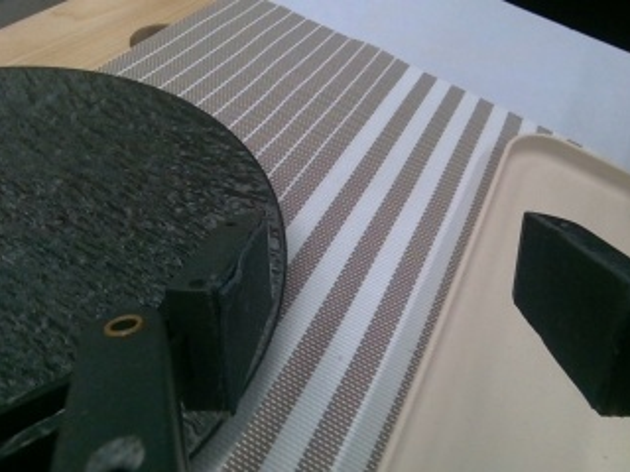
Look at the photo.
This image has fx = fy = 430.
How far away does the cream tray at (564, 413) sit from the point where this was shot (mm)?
~172 millimeters
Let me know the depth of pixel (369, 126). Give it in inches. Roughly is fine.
~10 inches
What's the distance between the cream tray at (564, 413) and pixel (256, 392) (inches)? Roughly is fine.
~5 inches
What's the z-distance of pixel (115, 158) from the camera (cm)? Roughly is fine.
~21 centimeters
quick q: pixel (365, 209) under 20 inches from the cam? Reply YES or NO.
YES
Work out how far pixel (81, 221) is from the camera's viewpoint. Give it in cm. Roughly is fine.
~19 centimeters
